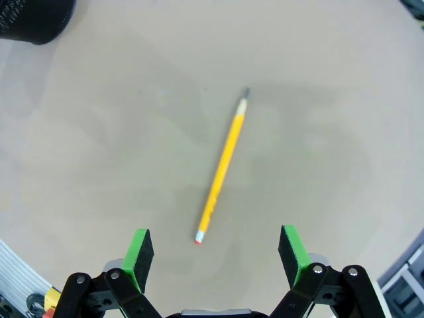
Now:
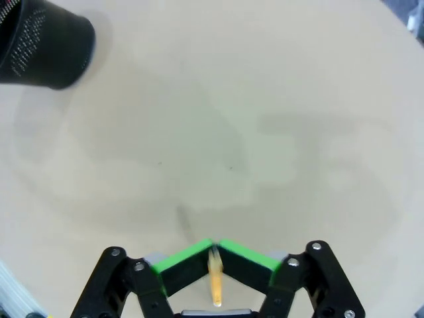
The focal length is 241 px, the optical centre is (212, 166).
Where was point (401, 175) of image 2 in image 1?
[373, 95]
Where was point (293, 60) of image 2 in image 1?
out of view
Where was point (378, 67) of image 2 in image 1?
out of view
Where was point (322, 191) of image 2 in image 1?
[295, 108]
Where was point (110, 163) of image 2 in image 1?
[92, 104]
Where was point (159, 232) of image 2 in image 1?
[143, 164]
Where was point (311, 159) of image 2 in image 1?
[280, 78]
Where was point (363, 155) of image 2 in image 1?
[331, 74]
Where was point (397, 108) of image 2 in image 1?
[360, 33]
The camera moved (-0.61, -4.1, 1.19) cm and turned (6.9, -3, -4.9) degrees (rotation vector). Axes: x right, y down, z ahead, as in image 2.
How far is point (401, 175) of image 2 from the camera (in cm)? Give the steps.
In image 1: (373, 95)
Lens distortion: too large to triangulate
Depth ≈ 17.4 cm
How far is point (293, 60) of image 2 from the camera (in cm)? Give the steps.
In image 1: out of view, so can't triangulate
Depth ≈ 17.3 cm
